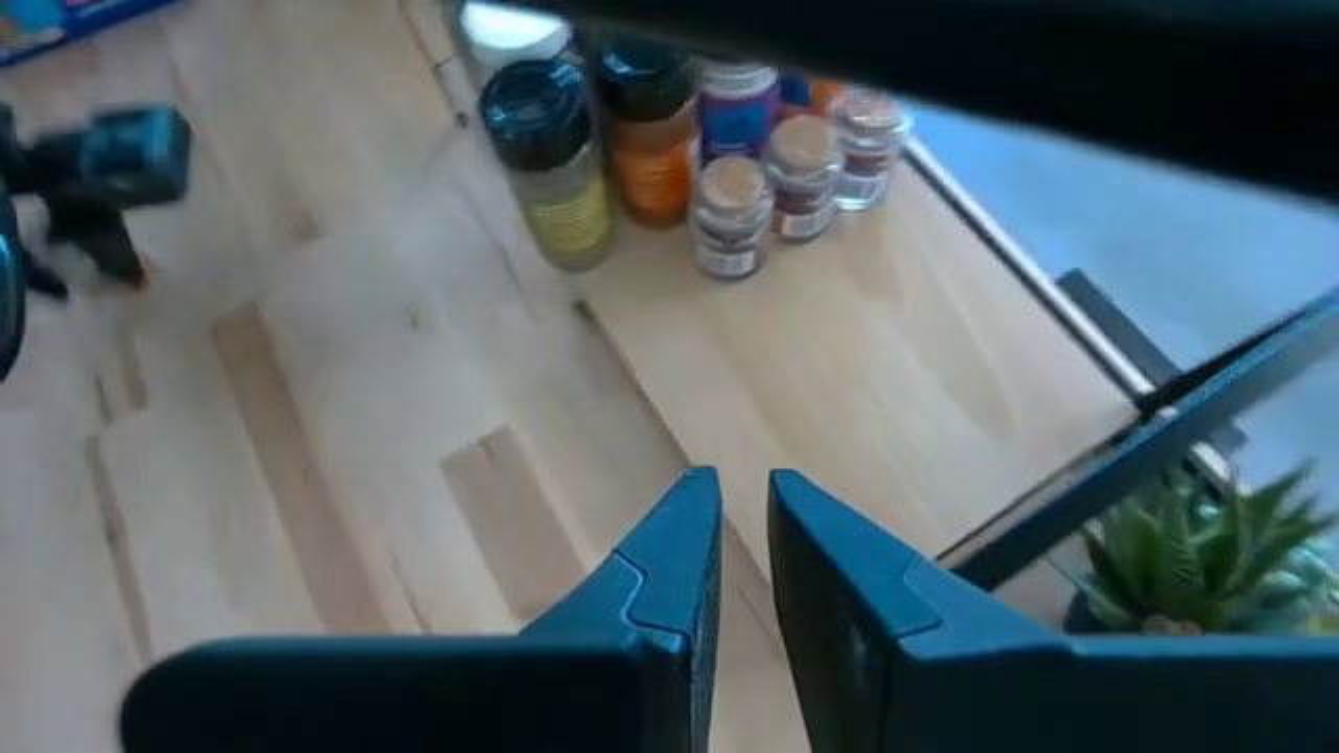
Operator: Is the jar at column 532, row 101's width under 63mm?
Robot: Yes
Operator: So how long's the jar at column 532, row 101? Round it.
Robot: That's around 11cm.
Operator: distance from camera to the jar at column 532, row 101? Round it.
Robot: About 28cm from the camera.
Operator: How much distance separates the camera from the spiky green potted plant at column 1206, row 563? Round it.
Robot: The camera is 26cm from the spiky green potted plant at column 1206, row 563.
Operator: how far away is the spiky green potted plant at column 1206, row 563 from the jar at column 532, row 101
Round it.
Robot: Approximately 32cm.
